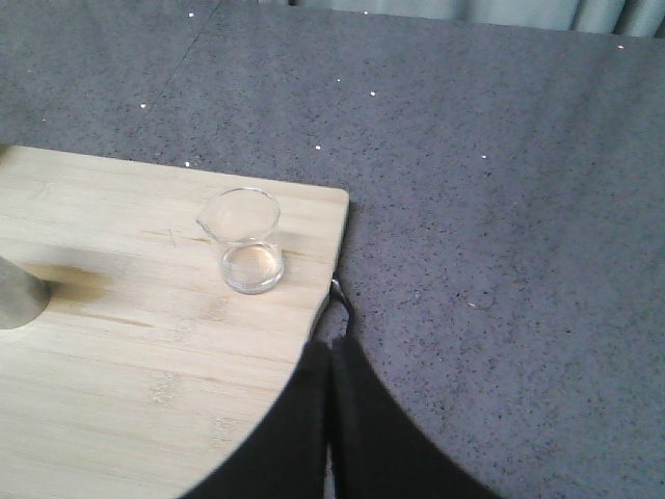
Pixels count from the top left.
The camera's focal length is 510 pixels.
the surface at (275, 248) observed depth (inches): 13.3
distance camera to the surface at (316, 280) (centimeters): 35.9
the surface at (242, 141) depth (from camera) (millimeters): 481
